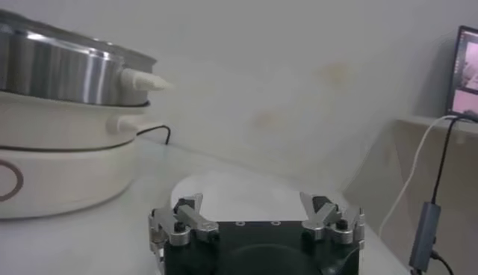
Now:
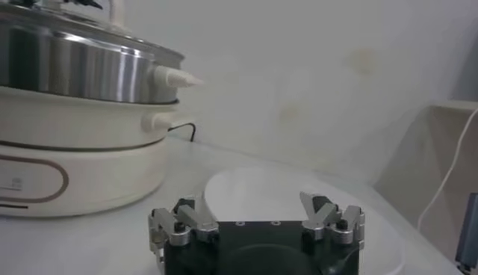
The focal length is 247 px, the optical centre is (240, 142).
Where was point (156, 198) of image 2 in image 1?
[123, 200]
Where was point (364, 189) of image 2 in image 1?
[332, 196]
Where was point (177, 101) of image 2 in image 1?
[147, 104]
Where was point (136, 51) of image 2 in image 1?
[105, 53]
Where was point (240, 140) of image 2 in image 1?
[214, 144]
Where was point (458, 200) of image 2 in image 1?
[416, 208]
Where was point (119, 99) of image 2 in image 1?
[85, 100]
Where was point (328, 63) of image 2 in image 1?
[302, 74]
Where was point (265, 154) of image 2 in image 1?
[239, 159]
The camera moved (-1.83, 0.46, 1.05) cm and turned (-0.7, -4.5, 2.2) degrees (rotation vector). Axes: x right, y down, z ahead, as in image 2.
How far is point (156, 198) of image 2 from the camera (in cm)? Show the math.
Same point in image 1: (123, 200)
Lens distortion: small
Without the rotation = (123, 200) rotated by (0.7, 4.5, -2.2) degrees = (148, 199)
Disparity in x = 148 - 156 = -8 px, too small to triangulate
Depth by eye ≈ 38.6 cm
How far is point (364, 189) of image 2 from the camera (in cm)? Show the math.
Same point in image 1: (332, 196)
Lens distortion: small
Without the rotation = (332, 196) rotated by (0.7, 4.5, -2.2) degrees = (357, 191)
Disparity in x = 357 - 364 = -7 px, too small to triangulate
Depth by eye ≈ 64.9 cm
